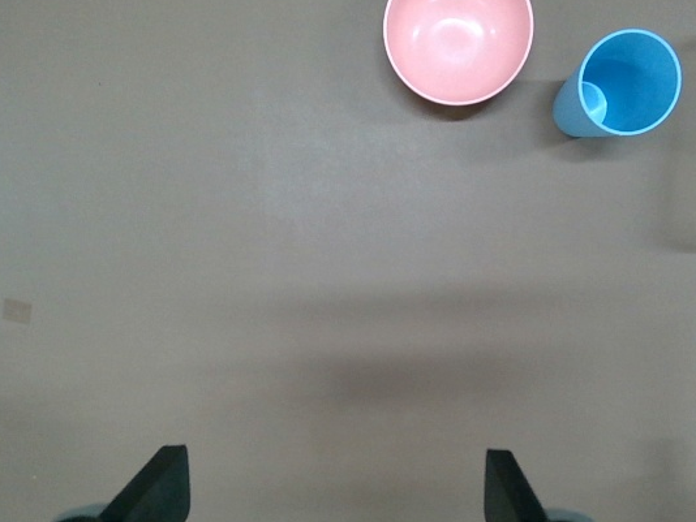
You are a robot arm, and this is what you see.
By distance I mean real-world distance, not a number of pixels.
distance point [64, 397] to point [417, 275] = 41.7 centimetres
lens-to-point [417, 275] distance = 53.1 centimetres
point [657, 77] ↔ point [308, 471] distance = 51.9 centimetres
